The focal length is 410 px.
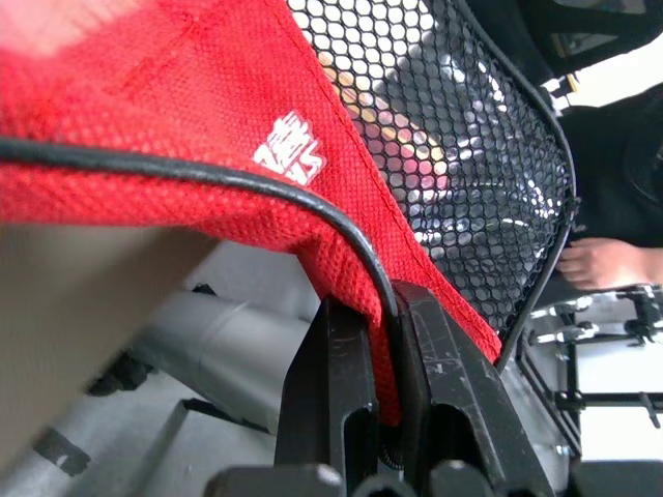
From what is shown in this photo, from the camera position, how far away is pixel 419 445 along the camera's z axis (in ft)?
0.206

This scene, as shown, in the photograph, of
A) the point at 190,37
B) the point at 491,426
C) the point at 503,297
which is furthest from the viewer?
the point at 503,297

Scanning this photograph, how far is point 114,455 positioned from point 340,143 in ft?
2.724

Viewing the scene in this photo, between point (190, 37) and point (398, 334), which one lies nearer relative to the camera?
point (398, 334)

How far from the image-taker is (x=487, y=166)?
15.7 cm

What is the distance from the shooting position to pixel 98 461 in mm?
704

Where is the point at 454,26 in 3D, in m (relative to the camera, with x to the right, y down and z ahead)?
(0.044, -0.083, 0.149)

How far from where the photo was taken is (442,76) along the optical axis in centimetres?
15.1

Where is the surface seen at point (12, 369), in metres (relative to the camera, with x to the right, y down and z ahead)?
(-0.074, 0.027, 0.092)

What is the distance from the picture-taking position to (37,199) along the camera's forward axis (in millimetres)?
59

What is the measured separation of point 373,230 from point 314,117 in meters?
0.034

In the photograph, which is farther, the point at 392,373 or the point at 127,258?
the point at 127,258

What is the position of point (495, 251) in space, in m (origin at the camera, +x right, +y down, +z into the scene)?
(0.059, 0.000, 0.148)

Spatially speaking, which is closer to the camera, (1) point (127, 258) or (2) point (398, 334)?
(2) point (398, 334)

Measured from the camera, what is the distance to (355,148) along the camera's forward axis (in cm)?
11.2

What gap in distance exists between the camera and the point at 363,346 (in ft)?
0.223

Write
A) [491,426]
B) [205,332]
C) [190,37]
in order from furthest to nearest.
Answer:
[205,332] > [190,37] > [491,426]

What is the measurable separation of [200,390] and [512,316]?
0.995ft

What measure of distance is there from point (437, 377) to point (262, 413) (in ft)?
0.909

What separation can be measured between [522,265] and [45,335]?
0.151 metres

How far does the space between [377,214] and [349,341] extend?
5.1 centimetres

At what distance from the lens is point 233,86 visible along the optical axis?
10.0cm

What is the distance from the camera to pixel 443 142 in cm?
14.7
